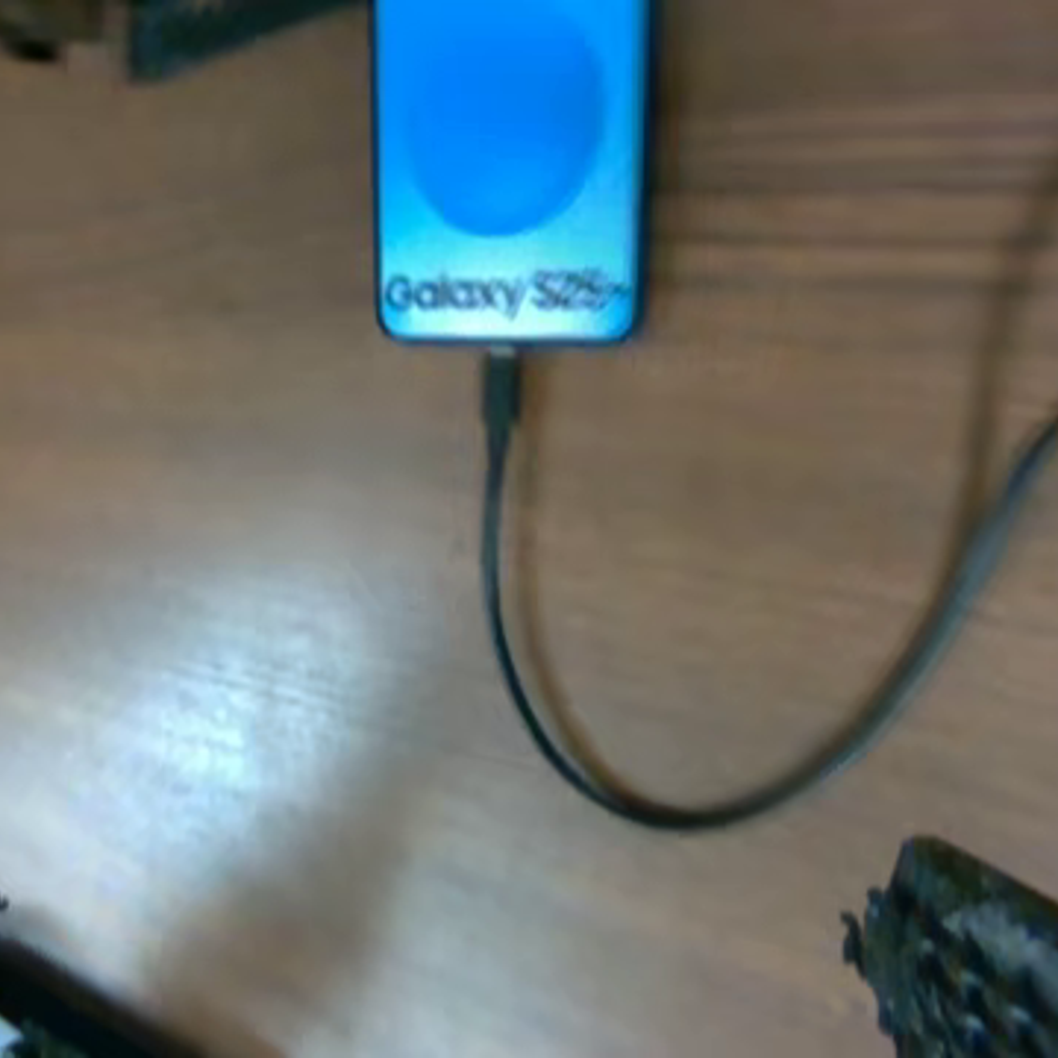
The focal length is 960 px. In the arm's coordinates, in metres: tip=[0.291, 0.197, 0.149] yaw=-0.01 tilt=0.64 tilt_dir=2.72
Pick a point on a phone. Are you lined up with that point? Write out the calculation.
Phone: pixel (512, 77)
Going straight down, the gripper lands at: (819, 574)
Error right in the image ≈ -0.068 m
Error up in the image ≈ 0.112 m
Image right, in the arm's axes = (cos(yaw), sin(yaw)) = (cos(-0.01), sin(-0.01)) = (1.000, -0.010)
Image up, in the arm's axes = (-sin(yaw), cos(yaw)) = (0.010, 1.000)
Move = error right * image right + error up * image up = -0.068 * (1.000, -0.010) + 0.112 * (0.010, 1.000) = (-0.067, 0.113) m
Target = tip + move = (0.291, 0.197) + (-0.067, 0.113) = (0.224, 0.310) m
Length of the move = sqrt((-0.067)^2 + 0.113^2) = 0.131 m
Lined up (within 0.02 m)? 0.131 >= 0.02, so no
